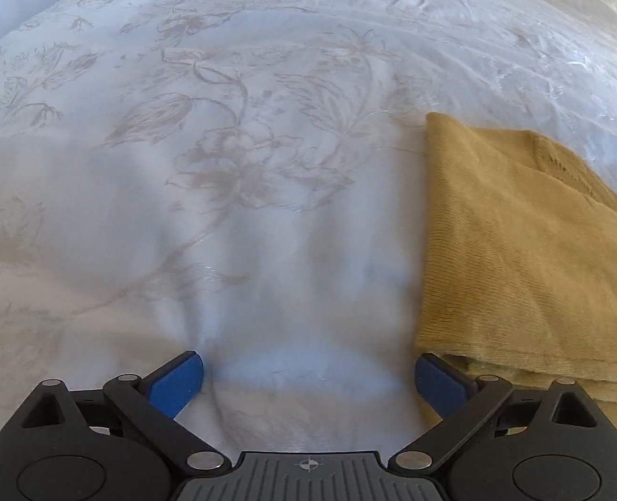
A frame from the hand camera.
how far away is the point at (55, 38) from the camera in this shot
27.8 cm
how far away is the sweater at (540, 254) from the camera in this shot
14.6 cm
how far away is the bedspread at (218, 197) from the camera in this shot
16.2 cm
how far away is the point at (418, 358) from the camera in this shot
12.2 cm
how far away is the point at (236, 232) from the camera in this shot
15.3 cm
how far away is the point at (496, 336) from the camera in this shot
12.2 cm
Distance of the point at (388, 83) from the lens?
22.0 cm
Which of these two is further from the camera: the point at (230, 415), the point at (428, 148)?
The point at (428, 148)
